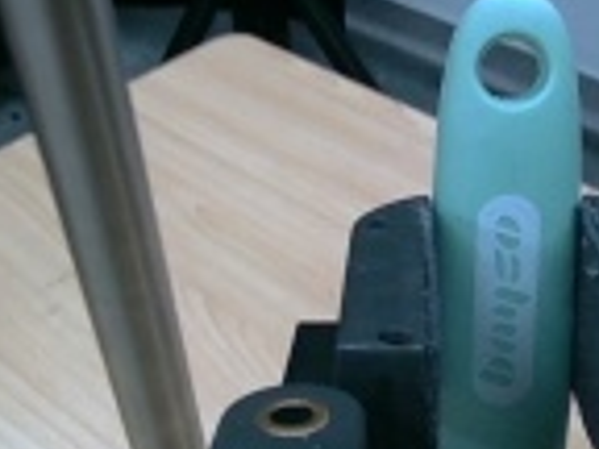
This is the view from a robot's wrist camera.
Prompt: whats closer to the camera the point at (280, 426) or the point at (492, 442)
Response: The point at (280, 426)

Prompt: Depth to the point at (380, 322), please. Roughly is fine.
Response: 80 mm

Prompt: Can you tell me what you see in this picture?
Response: I see a mint-green handle with a hole at its end held between dark gripper jaws, with a metal pole to the left and a light wood-grain surface behind.

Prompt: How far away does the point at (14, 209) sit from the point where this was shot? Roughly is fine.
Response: 635 mm

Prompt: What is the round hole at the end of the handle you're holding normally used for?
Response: It is normally used for hanging the utensil on a hook.

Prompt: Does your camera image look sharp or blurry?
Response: The image looks rather soft and blurry, with little fine detail.

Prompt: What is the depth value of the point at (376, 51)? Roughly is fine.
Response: 1970 mm

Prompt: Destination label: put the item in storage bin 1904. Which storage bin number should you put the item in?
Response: The item should go in storage bin 1904.

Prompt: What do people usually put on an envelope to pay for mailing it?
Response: A postage stamp

